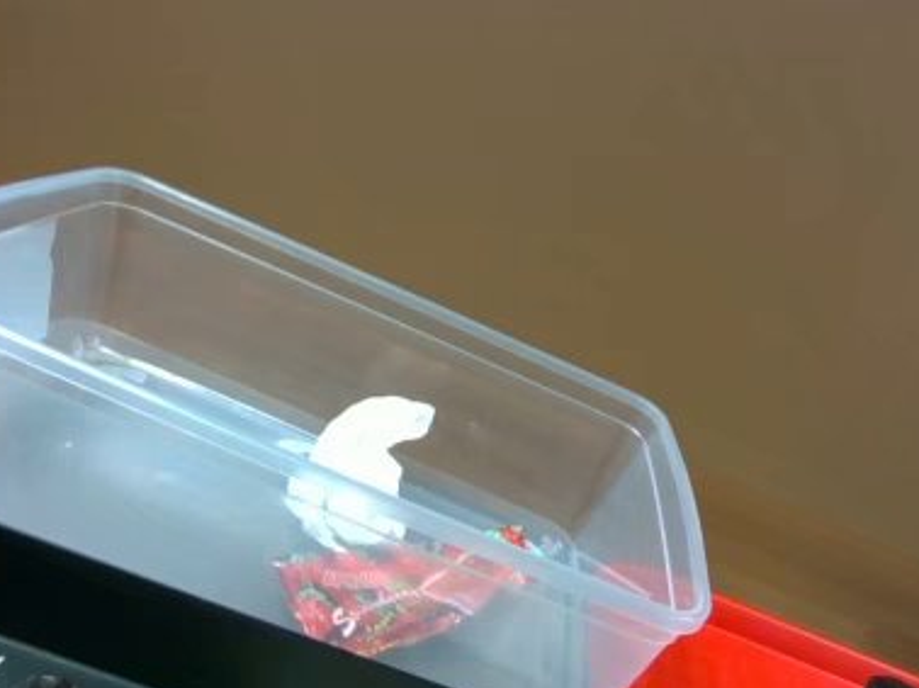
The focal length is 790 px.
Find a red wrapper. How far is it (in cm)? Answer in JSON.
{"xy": [380, 599], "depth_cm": 27.6}
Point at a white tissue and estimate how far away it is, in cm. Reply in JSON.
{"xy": [385, 421], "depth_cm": 38.0}
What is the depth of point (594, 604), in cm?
26.3
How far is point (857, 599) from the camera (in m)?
0.567
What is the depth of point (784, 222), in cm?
55.2
